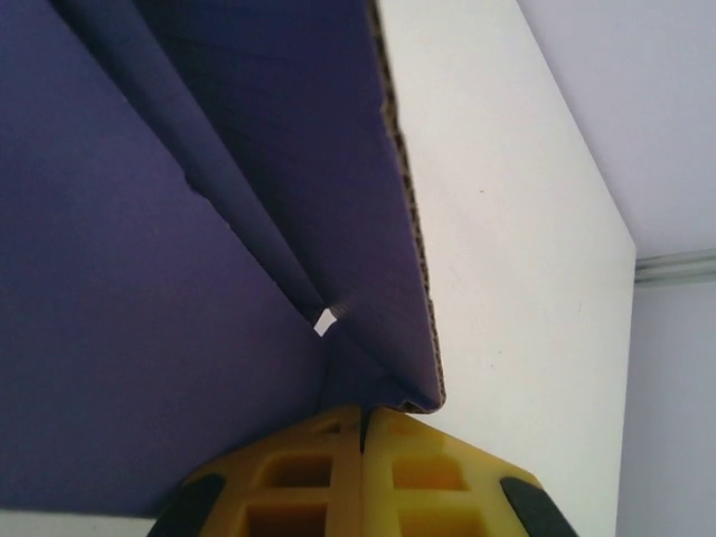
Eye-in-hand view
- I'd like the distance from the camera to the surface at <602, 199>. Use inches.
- 23.2 in
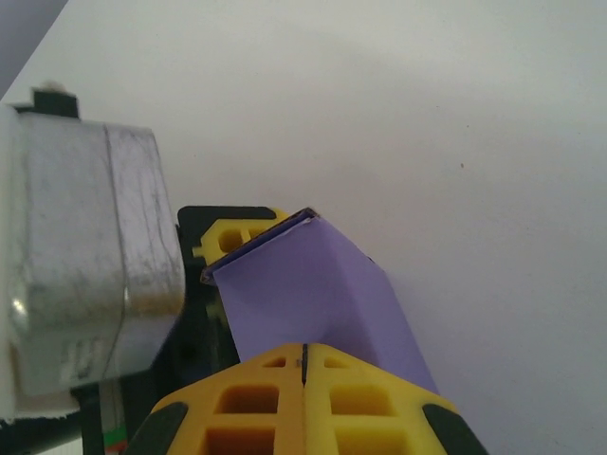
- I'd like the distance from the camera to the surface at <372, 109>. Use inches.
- 9.0 in
